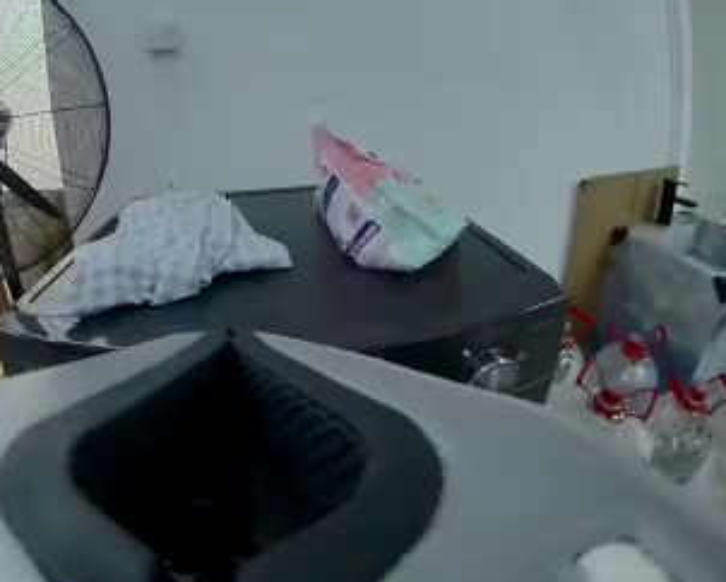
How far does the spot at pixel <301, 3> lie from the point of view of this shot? 0.738 metres
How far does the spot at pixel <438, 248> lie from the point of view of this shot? 0.402 metres
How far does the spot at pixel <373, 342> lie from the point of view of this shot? 0.322 metres
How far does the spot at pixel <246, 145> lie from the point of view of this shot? 0.896 metres
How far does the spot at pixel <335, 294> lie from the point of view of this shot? 0.382 metres
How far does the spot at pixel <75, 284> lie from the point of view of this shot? 0.293 metres
